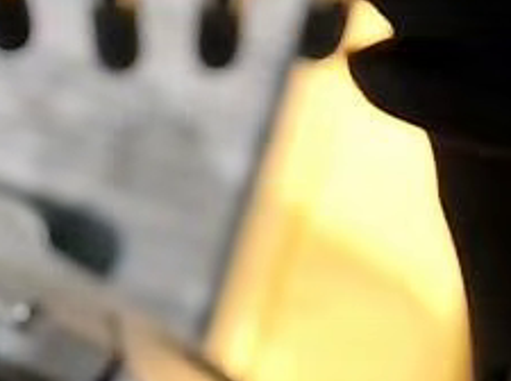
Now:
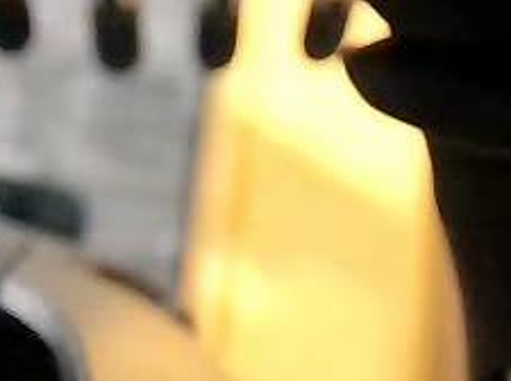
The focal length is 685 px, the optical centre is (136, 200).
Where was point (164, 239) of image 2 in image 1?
[195, 289]
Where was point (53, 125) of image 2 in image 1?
[108, 157]
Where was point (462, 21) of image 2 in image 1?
on the gripper
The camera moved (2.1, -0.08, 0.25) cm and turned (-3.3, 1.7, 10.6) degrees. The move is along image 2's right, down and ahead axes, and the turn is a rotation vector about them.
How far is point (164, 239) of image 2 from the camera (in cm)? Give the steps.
In image 1: (195, 289)
Lens distortion: small
Corrected for the turn = (195, 289) rotated by (3.3, -1.7, -10.6) degrees = (186, 239)
Shift in x = 186 − 164 = 22 px
Pixels from centre = 186 − 136 = 50 px
Depth = (focal length × move right − pixels from centre × move ahead) / shift = (685 × 2.1 − 50 × 0.25) / 22 = (1438.5 − 12.5) / 22 = 1426 / 22 = 64.8 cm
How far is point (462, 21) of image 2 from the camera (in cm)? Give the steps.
In image 1: it moves with the camera, so can't triangulate
Estimated depth ≈ 5.6 cm
